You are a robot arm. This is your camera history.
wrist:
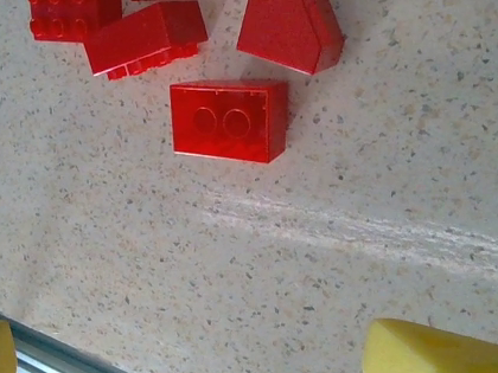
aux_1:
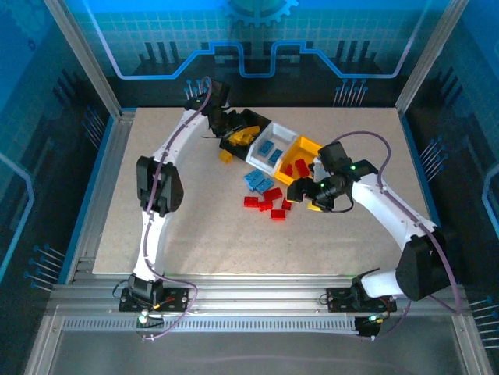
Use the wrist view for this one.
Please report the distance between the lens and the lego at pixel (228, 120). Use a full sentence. The distance from the camera to the lego at pixel (228, 120) is 20.0cm.
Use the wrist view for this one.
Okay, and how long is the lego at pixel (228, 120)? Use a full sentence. A ruler laid along the lego at pixel (228, 120) would read about 5.1cm.
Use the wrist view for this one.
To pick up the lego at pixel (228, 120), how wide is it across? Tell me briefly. In reality, the lego at pixel (228, 120) is 3.3cm wide.
